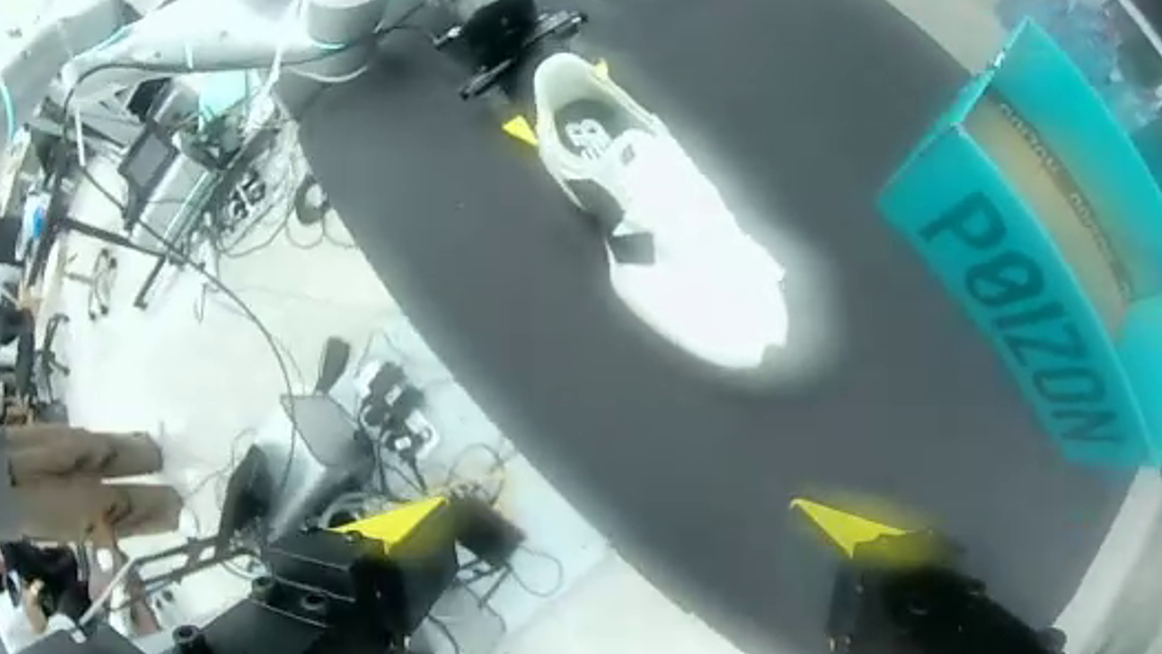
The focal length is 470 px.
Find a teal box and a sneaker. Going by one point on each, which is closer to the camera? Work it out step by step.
Teal box: at (990, 199), depth ≈ 26.7 cm
Sneaker: at (696, 279), depth ≈ 33.7 cm
Depths: 26.7 < 33.7
Closer to the camera: teal box
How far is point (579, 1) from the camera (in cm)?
45.1
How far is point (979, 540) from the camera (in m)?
0.358
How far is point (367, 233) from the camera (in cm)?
42.9
